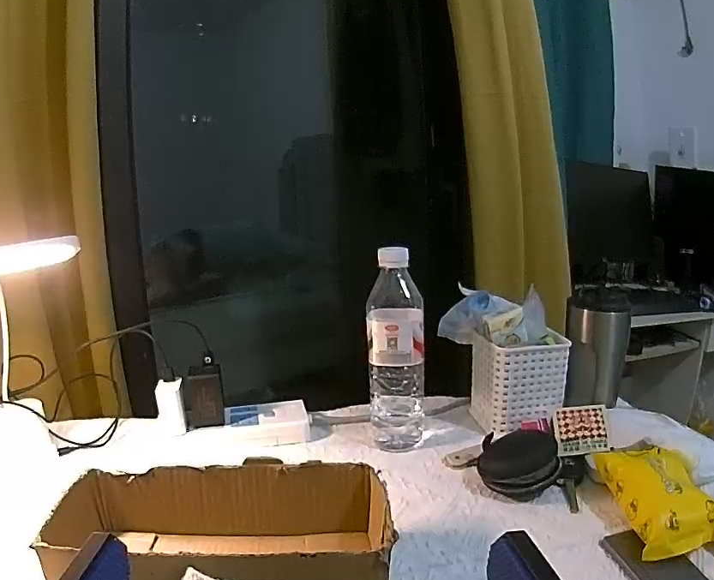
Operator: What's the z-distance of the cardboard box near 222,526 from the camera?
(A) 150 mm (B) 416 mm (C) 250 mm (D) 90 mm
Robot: B
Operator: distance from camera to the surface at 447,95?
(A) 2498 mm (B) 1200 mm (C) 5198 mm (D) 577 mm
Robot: B
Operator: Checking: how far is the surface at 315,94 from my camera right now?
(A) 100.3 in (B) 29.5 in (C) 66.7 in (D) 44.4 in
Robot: D
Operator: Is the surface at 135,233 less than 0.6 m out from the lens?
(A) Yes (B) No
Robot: B
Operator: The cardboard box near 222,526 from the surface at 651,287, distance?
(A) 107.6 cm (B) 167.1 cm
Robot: B
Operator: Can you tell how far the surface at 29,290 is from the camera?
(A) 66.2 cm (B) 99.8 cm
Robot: A
